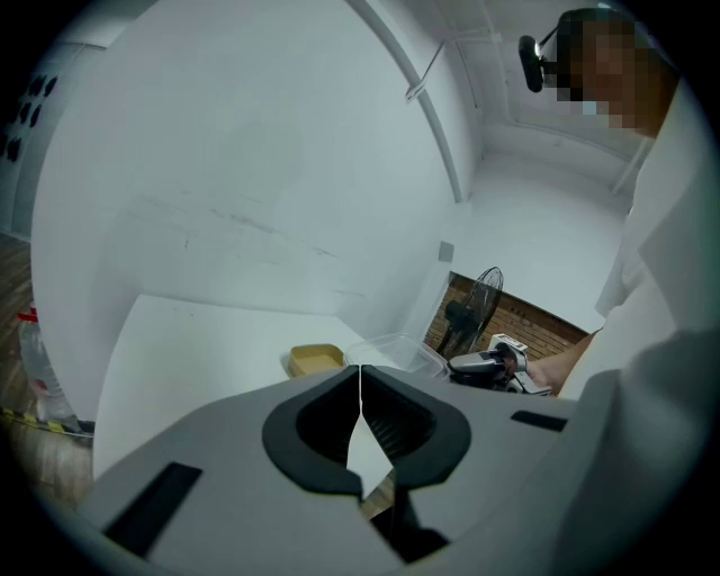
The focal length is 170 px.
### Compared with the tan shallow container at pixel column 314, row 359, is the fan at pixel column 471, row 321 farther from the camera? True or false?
True

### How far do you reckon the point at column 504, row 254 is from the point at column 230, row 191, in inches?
About 80.5 in

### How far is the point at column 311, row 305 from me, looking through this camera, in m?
About 0.741 m

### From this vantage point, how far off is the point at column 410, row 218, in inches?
About 40.8 in

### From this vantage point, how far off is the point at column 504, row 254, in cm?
About 136.6 cm

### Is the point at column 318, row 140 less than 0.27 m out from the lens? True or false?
False

